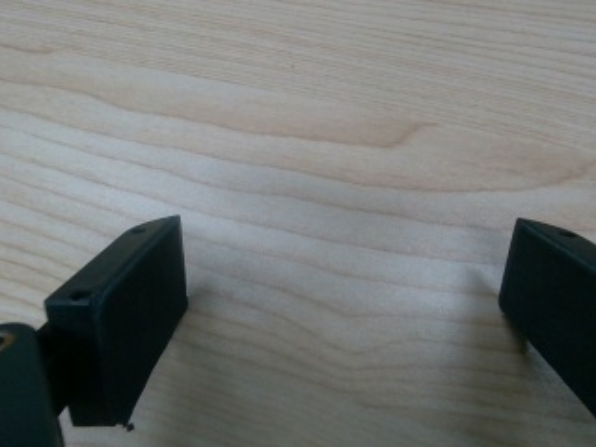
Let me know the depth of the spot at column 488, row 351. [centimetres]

13.1

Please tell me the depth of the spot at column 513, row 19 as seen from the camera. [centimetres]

17.4

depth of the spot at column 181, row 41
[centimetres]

17.9

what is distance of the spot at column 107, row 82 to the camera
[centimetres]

17.4

